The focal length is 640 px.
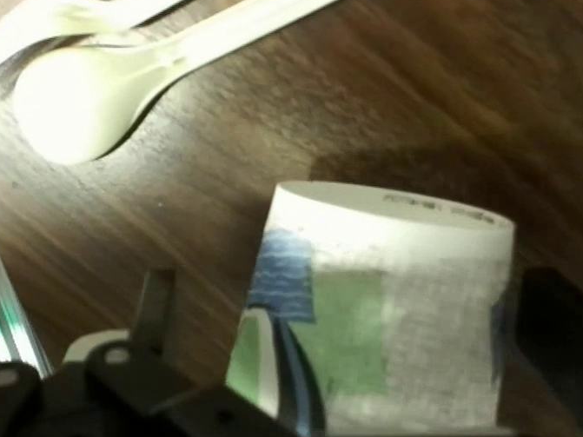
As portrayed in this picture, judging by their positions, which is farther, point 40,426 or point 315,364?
point 315,364

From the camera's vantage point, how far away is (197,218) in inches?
8.40

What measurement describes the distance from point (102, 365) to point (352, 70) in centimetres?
12.1

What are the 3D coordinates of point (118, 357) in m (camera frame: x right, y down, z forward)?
(-0.031, 0.025, 0.110)

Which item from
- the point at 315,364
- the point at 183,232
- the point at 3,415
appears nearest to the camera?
the point at 3,415

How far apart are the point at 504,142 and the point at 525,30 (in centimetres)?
3.2

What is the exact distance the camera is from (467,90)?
19.1cm

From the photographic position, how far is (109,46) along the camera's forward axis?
19.5 cm

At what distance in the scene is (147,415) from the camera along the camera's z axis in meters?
0.094

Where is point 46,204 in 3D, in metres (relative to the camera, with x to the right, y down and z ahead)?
(-0.086, -0.005, 0.217)

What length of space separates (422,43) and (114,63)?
0.306 ft

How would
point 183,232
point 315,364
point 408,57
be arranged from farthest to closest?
point 183,232 → point 408,57 → point 315,364

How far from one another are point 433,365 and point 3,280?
0.392 metres

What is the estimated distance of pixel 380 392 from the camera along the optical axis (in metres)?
0.142

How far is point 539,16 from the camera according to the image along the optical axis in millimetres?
183

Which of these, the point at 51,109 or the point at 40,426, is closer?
the point at 40,426

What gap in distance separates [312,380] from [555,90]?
0.363 ft

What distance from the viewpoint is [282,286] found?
0.491 ft

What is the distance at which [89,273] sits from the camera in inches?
8.80

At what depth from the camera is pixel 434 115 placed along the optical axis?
0.638ft

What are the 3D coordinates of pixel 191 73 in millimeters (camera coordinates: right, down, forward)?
(-32, -46, 199)

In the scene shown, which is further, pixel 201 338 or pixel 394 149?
pixel 201 338

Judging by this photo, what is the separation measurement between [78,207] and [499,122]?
139 millimetres
